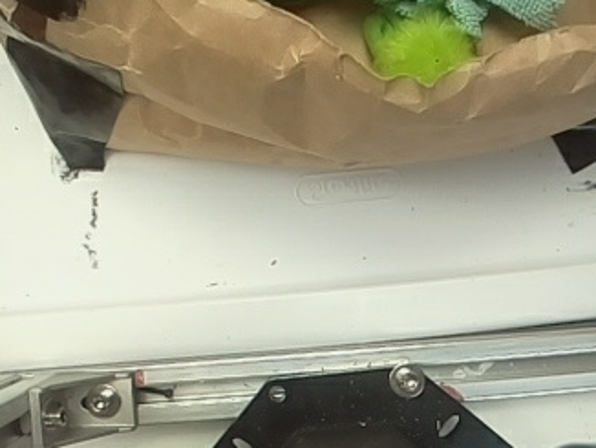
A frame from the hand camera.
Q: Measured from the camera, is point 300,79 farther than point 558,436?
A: no
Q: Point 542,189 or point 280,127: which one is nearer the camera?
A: point 280,127
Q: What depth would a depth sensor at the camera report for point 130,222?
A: 0.296 m
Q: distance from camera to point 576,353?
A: 0.287 m
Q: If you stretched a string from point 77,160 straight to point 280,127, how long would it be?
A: 0.144 m
